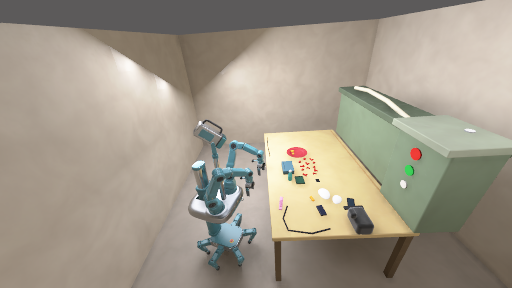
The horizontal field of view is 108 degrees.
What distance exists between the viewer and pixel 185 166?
143.22 inches

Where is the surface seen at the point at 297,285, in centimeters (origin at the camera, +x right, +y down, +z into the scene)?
(43.1, 147.0, 195.7)

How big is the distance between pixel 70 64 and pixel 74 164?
2.655 ft

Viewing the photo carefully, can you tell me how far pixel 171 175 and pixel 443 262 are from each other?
11.987 feet

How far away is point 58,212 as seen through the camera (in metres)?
1.375

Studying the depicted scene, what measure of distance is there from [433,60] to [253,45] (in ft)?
9.211

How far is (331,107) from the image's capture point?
4305 mm

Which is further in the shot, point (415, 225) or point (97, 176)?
point (97, 176)

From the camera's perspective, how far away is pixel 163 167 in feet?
9.325

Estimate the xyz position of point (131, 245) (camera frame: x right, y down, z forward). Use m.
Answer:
(-1.380, 1.125, 2.088)

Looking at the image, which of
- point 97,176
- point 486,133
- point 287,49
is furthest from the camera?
point 287,49

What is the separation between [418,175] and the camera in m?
1.489

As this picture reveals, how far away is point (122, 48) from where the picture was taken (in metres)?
2.122

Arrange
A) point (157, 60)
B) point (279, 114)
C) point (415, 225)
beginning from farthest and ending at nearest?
point (279, 114) > point (157, 60) > point (415, 225)

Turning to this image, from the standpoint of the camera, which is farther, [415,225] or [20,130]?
[415,225]

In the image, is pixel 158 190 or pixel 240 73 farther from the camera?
pixel 240 73

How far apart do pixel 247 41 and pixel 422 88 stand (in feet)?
9.748

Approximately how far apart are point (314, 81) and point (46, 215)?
425.3 centimetres

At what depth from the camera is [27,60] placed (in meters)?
1.242

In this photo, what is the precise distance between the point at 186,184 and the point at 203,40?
2.789m

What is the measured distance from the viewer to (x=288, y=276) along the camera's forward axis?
6.681 ft

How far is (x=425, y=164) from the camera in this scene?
4.655 feet

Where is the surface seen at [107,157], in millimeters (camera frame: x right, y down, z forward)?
(-1446, 131, 1834)
